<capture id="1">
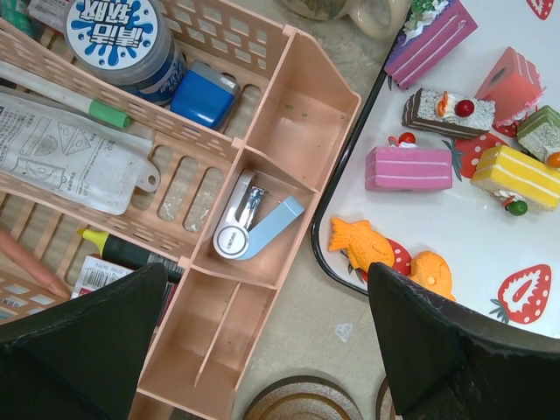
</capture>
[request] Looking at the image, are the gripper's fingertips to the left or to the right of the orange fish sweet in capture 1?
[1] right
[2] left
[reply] 2
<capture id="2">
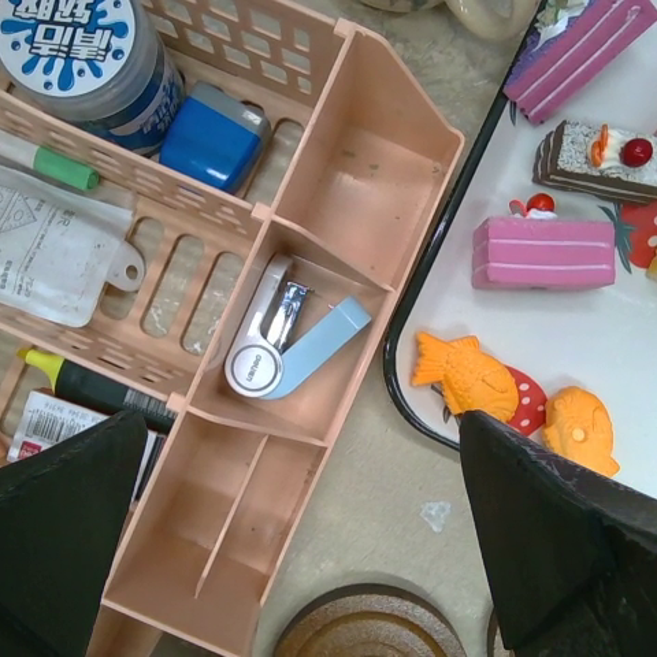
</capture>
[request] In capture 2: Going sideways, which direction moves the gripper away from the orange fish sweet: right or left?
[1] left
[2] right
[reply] 1
